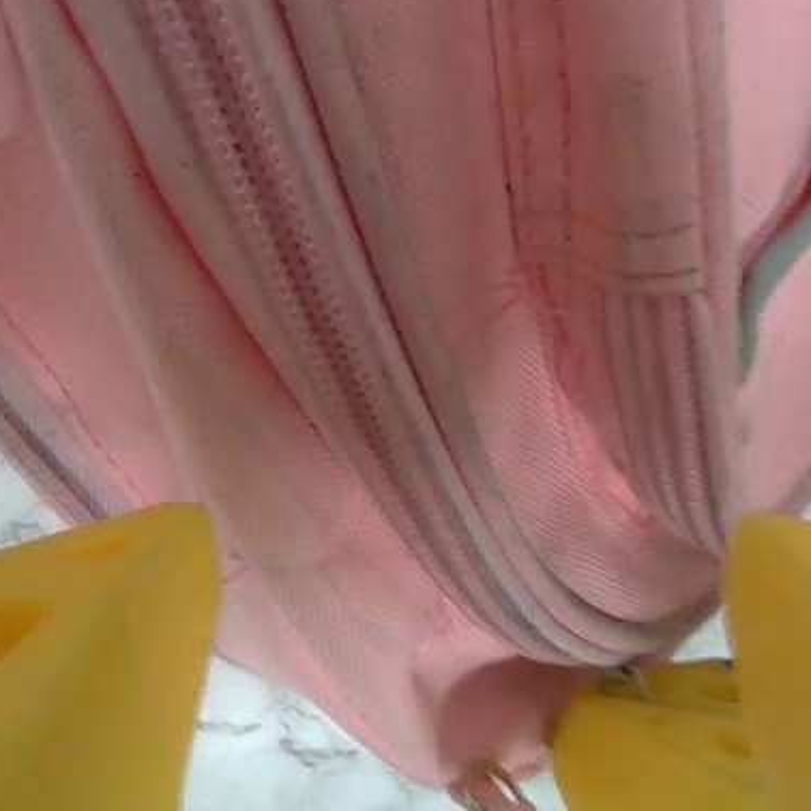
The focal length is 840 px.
Determine if the end effector, advanced 20 mm along its pointing direction, would still be short of the zipper at (243, 232).
no
Tell me the sideways offset of the zipper at (243, 232) relative to the end effector. Use mm.
24 mm to the left
Relative to the claw's center line in the wrist camera, how far up or down is the zipper at (243, 232)? Use mm.
36 mm up
